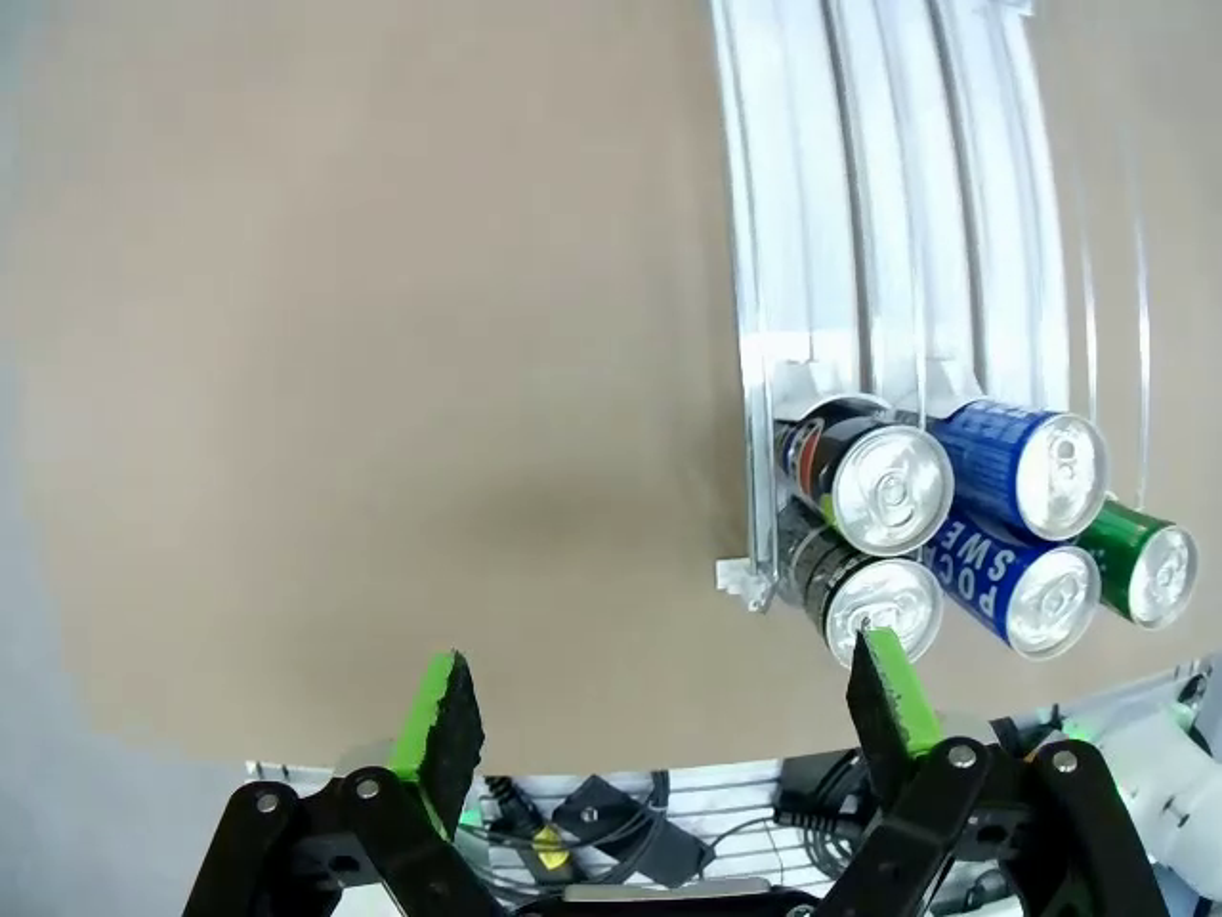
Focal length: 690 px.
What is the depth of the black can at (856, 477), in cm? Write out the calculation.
Actual size ≈ 4.8 cm
Opposite edges: (822, 515), (903, 426)
Apparent size = √((903 − 822)² + (515 − 426)²) = 120 px
Depth = focal length × actual size ÷ apparent size = 690 × 4.8 ÷ 120 = 27.6 cm
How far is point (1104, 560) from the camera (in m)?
0.272
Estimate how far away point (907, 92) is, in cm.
33.9
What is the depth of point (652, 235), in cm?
35.9
